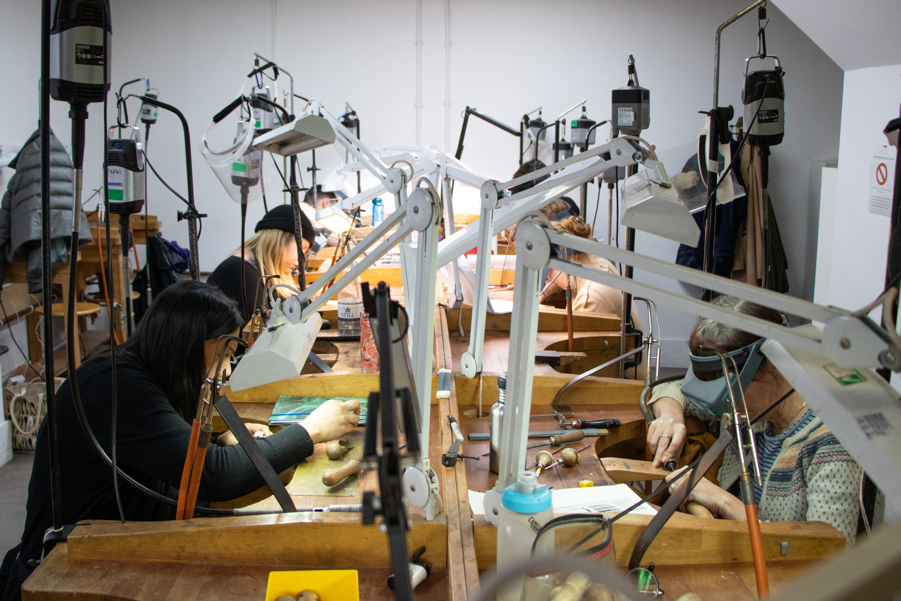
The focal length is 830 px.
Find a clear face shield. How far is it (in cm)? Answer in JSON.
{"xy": [240, 155], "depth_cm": 211.0}
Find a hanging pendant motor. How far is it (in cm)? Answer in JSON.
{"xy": [763, 94], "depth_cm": 177.4}
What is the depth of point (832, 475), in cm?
126.8
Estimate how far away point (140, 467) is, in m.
1.283
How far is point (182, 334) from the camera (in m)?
1.371
